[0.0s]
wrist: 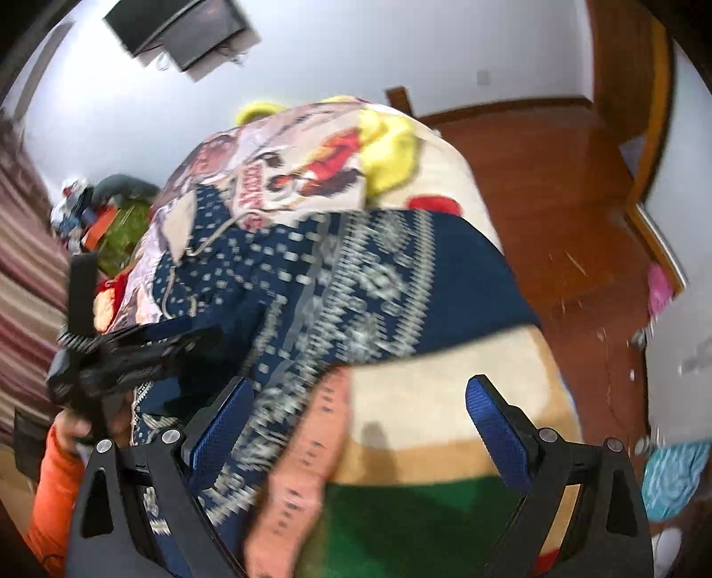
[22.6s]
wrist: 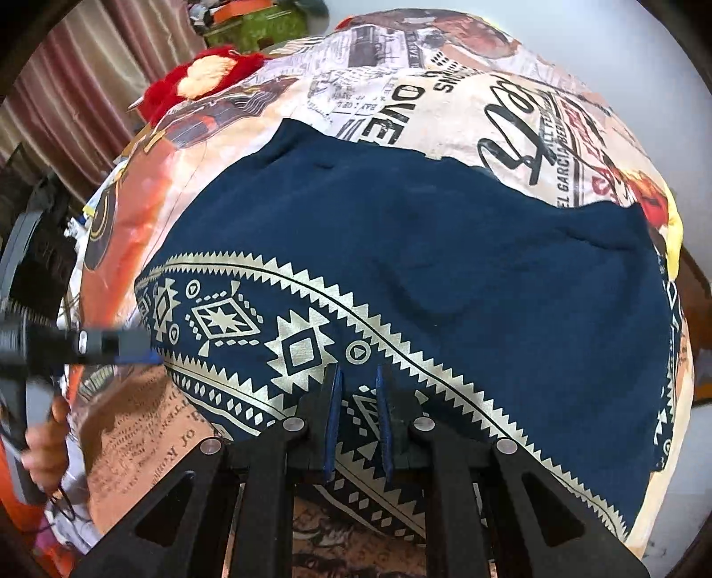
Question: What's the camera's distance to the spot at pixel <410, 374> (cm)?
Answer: approx. 11.4 cm

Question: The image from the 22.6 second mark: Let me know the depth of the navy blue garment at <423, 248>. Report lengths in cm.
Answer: approx. 14.7 cm

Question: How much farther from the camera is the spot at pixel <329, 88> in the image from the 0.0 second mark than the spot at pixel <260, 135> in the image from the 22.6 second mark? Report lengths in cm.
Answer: 82.4 cm

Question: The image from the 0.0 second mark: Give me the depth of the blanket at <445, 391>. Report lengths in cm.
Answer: approx. 17.8 cm

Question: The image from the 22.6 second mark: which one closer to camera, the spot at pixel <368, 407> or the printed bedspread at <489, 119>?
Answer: the spot at pixel <368, 407>

